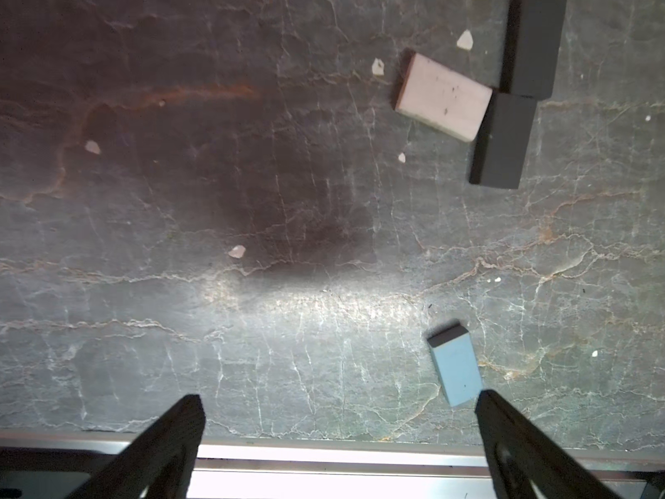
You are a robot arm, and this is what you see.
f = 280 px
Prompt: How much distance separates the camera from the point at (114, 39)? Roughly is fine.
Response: Looks like 0.13 metres.

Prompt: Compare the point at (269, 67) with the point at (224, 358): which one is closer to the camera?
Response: The point at (269, 67) is closer to the camera.

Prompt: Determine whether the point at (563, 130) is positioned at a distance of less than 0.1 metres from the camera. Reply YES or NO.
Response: NO

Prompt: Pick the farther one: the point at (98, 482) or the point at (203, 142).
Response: The point at (203, 142), by depth.

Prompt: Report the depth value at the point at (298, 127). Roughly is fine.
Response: The camera is 0.14 metres from the point at (298, 127).

